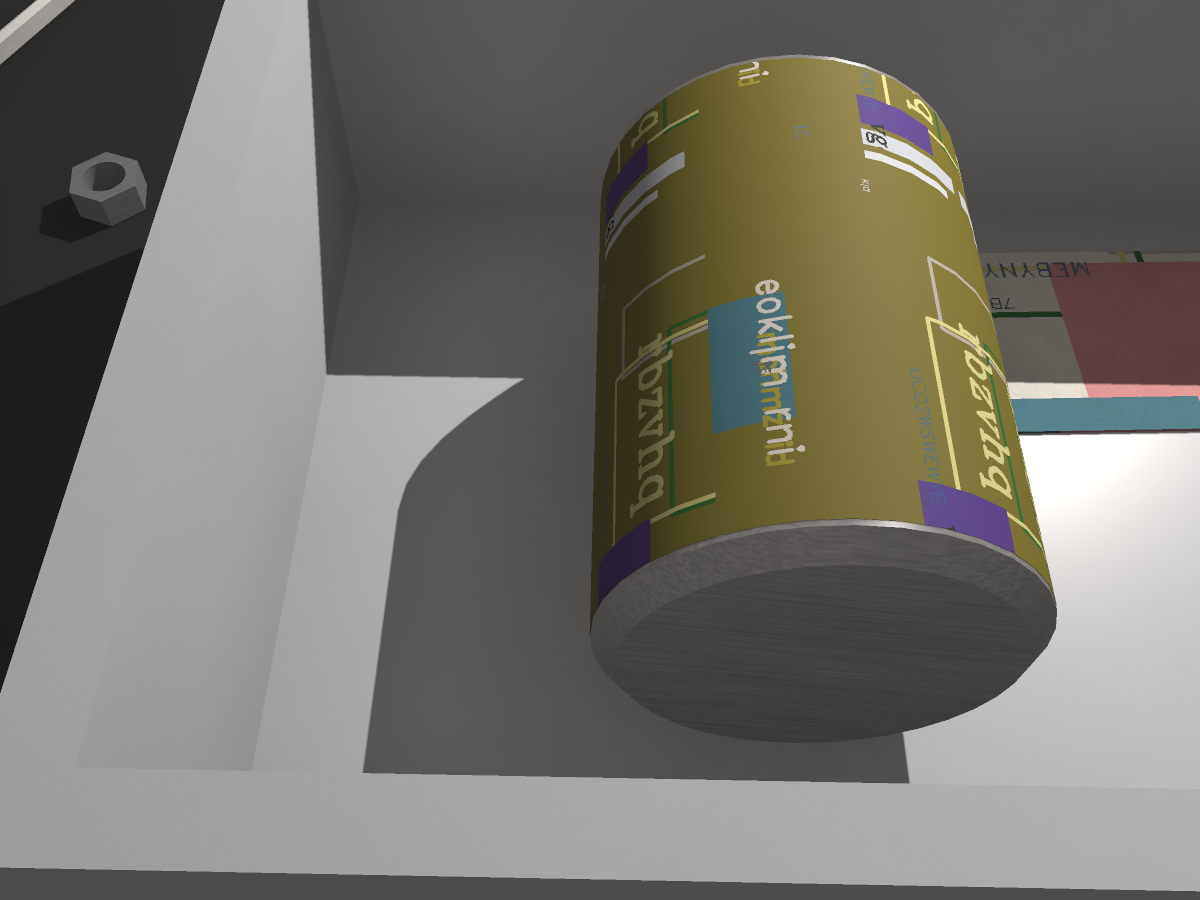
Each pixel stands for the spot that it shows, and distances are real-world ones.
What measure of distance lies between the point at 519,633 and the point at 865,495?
92mm

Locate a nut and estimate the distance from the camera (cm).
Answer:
[105,178], 30.9 cm

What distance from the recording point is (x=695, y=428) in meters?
0.182

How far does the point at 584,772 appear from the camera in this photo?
22.1 cm

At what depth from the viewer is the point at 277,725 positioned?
0.225m

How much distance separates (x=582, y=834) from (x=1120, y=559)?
153mm

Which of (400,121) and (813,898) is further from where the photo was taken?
(400,121)

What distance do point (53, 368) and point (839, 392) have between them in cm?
19.1

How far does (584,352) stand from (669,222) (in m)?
0.071

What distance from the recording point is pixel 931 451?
0.174 metres

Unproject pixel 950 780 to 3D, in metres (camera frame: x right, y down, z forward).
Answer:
(0.064, 0.061, 0.220)

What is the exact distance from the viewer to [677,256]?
0.205 m

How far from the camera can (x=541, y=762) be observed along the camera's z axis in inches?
8.72

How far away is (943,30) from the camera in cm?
26.3

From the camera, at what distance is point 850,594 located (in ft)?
0.566

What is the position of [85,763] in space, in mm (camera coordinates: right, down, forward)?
(-64, 39, 149)

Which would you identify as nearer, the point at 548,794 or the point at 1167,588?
the point at 548,794

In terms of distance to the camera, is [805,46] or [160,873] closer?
[160,873]
